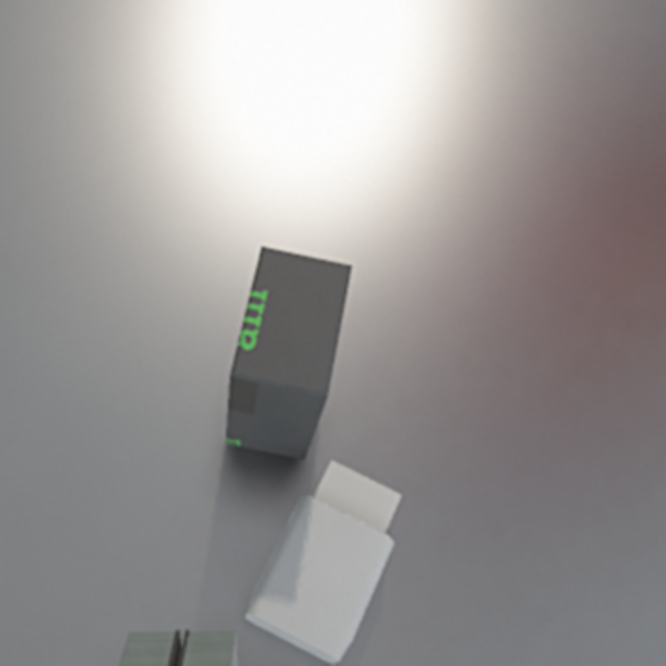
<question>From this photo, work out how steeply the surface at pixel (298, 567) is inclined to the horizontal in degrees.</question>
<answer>0°</answer>
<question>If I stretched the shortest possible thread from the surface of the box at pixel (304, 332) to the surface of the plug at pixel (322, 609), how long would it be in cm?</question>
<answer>0.7 centimetres</answer>
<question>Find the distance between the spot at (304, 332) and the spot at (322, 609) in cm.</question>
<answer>6.9 centimetres</answer>
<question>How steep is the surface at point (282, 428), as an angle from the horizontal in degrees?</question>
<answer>90°</answer>
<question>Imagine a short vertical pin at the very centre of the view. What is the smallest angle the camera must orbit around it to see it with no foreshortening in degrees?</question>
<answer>64°</answer>
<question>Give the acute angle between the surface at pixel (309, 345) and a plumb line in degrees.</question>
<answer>90°</answer>
